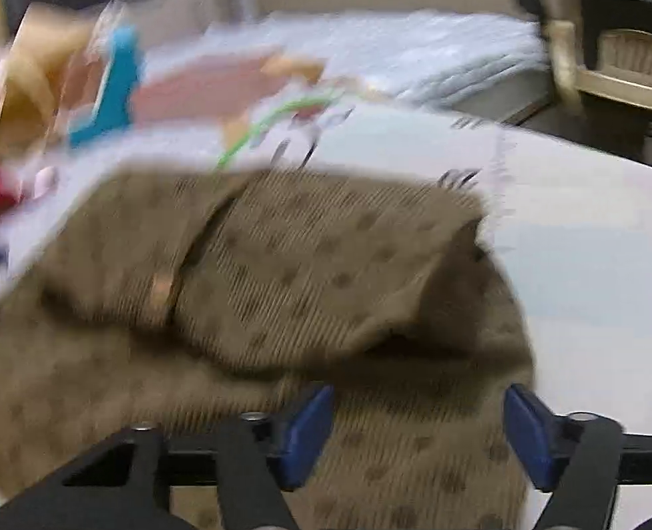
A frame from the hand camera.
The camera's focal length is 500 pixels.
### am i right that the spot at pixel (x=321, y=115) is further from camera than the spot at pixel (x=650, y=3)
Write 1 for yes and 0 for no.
0

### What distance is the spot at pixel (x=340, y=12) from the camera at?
Approximately 1810 millimetres

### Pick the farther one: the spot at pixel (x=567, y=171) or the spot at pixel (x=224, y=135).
The spot at pixel (x=224, y=135)

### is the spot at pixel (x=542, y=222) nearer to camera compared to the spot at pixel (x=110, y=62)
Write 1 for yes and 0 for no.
1

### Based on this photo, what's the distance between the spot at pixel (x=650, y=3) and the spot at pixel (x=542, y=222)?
Approximately 910 millimetres

